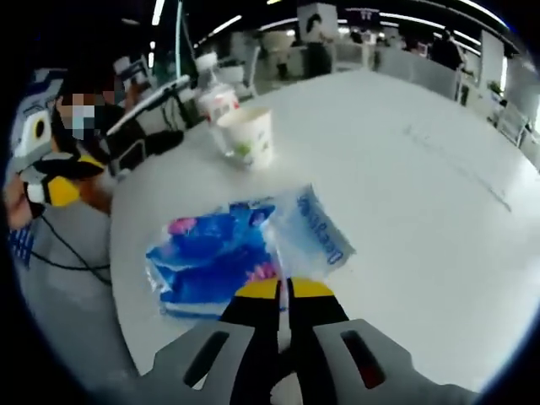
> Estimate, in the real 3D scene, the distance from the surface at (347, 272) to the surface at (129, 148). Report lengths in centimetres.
156.6cm
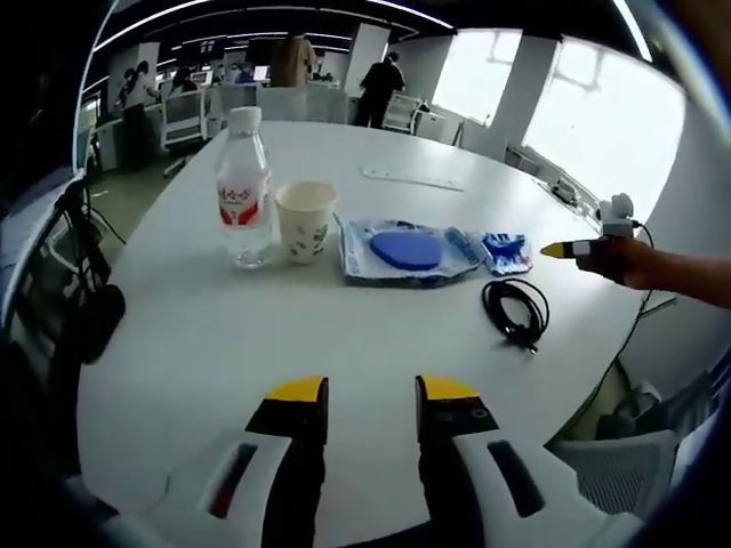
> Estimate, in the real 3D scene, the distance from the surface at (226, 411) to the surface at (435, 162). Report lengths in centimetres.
82.1cm
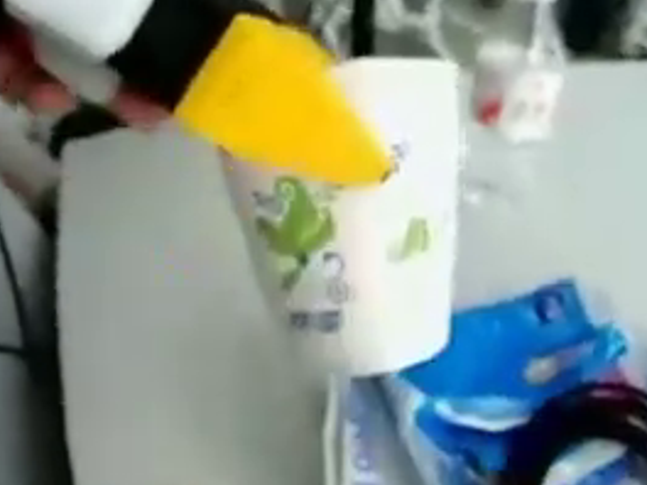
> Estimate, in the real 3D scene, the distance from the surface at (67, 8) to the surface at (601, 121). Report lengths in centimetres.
54.0cm
